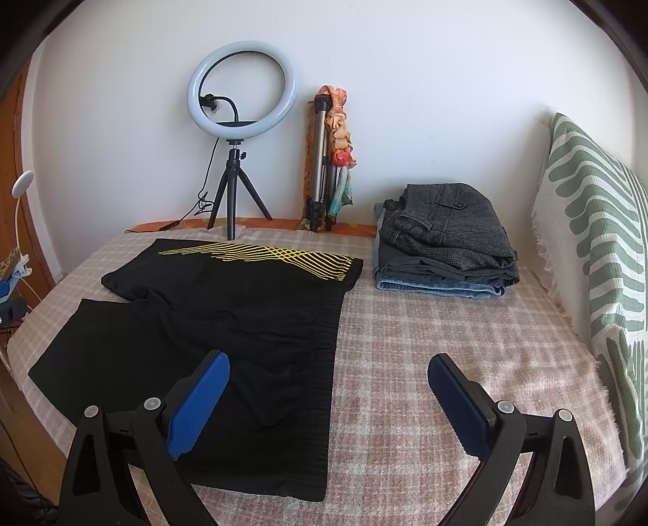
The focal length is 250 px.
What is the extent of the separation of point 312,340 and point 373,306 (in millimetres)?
115

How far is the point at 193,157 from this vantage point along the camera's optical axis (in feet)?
1.788

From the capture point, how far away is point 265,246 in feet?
1.485

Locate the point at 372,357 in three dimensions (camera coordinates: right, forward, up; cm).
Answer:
(5.1, 26.7, -8.7)

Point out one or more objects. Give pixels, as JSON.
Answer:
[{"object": "green-and-white pillow", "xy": [600, 251]}]

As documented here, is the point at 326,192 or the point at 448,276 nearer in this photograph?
the point at 448,276

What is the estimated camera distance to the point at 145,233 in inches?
22.80

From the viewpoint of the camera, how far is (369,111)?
44.5 centimetres

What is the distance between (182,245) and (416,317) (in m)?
0.486

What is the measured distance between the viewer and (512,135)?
0.398m

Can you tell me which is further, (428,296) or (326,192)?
(326,192)

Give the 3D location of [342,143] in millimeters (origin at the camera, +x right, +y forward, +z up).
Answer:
(32, 441, 270)

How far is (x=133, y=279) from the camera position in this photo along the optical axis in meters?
0.369

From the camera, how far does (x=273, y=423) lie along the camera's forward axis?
0.625 feet

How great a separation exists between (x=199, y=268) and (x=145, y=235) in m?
0.341

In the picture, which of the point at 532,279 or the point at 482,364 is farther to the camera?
the point at 532,279

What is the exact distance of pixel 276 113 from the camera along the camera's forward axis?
17.08 inches

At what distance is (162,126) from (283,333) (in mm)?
685
